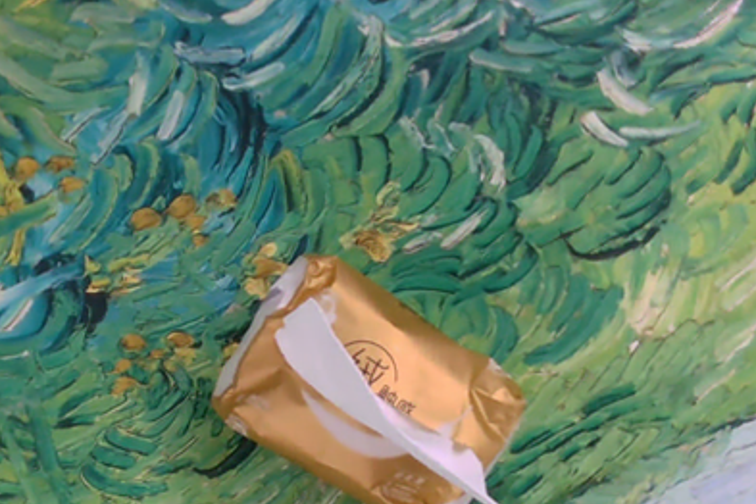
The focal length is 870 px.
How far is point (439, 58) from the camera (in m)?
0.462
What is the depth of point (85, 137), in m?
0.454
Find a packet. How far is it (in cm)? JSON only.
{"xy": [352, 389], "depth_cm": 35.4}
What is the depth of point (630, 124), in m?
0.467
